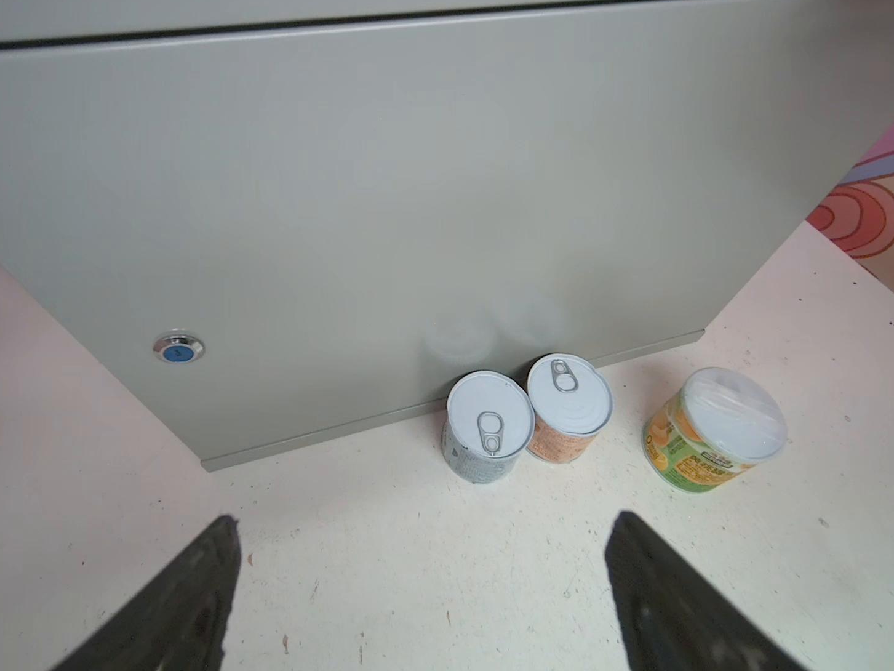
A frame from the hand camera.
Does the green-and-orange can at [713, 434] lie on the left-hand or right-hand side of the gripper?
Right.
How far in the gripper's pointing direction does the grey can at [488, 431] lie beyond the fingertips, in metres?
0.201m.
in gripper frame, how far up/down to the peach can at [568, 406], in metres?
0.145m down.
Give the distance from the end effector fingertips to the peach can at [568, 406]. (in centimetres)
29.5cm.
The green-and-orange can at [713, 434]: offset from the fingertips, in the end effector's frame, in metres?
0.232m to the right, then 0.140m down, then 0.183m forward.
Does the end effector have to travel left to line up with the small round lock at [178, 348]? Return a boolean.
True
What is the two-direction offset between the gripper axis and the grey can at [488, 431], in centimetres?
6.0cm to the right, then 15.2cm down.
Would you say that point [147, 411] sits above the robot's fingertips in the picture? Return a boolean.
True.
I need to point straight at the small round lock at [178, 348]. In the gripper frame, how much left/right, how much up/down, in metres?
0.141m to the left, then 0.044m down.
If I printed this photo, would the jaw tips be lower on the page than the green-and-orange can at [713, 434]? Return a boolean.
True.
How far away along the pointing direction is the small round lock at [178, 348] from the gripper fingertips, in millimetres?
150mm.
